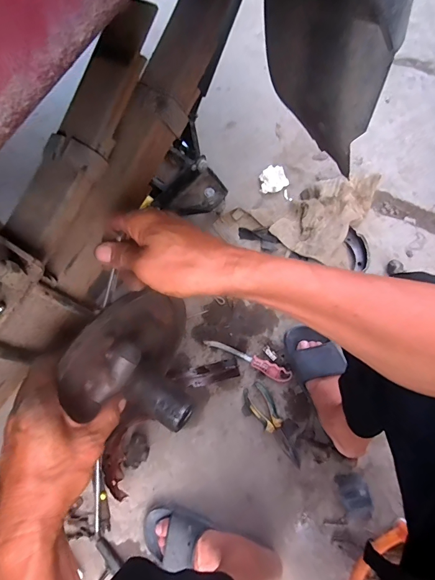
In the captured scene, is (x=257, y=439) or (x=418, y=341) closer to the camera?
(x=418, y=341)

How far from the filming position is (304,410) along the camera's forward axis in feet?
2.702

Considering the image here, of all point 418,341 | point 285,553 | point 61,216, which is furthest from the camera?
point 285,553

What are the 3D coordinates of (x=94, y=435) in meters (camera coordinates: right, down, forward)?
(-0.112, 0.133, 0.331)

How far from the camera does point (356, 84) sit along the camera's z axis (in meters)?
0.403

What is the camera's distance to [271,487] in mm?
752

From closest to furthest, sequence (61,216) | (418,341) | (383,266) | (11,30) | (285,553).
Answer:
(11,30), (418,341), (61,216), (285,553), (383,266)

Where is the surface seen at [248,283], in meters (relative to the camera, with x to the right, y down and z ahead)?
(0.025, -0.005, 0.293)

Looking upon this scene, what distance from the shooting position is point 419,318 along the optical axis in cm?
27.8

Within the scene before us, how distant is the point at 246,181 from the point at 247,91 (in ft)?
0.927

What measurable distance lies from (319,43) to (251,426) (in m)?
0.704

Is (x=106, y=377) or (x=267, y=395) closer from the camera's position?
(x=106, y=377)

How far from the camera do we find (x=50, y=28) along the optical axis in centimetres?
7.3

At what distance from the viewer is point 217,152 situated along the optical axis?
3.362ft

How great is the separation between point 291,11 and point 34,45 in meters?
0.390

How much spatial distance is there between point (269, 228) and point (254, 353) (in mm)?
320

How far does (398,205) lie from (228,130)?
1.658 feet

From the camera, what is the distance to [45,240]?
35.0 cm

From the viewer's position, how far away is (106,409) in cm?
35.9

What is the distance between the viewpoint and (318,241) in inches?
33.98

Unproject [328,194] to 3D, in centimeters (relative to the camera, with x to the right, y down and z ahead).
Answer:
(27.4, -23.5, 90.0)

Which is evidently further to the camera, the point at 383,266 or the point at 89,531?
the point at 383,266

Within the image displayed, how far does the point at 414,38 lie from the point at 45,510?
1455 mm
